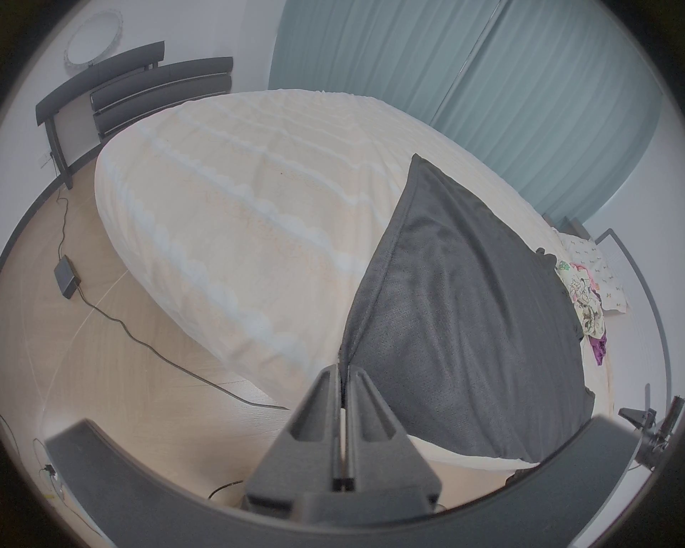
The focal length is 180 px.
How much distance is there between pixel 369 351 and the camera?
110mm

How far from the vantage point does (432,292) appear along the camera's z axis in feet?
0.470

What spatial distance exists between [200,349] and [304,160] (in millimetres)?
516

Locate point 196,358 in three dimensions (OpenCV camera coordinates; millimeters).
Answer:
(-383, 224, 387)

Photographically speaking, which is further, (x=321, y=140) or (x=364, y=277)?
(x=321, y=140)

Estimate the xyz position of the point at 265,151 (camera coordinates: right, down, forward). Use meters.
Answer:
(-0.093, -0.150, 0.193)

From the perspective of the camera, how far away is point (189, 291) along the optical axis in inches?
4.38

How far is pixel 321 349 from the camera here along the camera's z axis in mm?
109

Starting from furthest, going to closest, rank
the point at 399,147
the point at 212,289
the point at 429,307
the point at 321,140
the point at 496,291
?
the point at 399,147 → the point at 321,140 → the point at 496,291 → the point at 429,307 → the point at 212,289

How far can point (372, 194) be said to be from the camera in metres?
0.197

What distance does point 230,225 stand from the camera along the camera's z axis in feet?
0.422

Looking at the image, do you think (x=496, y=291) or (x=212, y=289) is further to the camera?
(x=496, y=291)

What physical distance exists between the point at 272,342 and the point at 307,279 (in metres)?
0.047

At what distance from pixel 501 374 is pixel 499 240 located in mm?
216

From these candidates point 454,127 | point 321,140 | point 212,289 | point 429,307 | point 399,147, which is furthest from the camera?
point 454,127

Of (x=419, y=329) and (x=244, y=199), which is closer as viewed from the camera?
(x=419, y=329)

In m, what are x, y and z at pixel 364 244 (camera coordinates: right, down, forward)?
(0.019, -0.025, 0.155)

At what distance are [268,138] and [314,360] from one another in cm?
28.0

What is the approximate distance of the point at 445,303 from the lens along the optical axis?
14.1 centimetres

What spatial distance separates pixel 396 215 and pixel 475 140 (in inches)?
63.78

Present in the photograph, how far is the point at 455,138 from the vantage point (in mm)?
1109

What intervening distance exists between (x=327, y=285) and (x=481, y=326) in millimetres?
147

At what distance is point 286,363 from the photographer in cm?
10.7
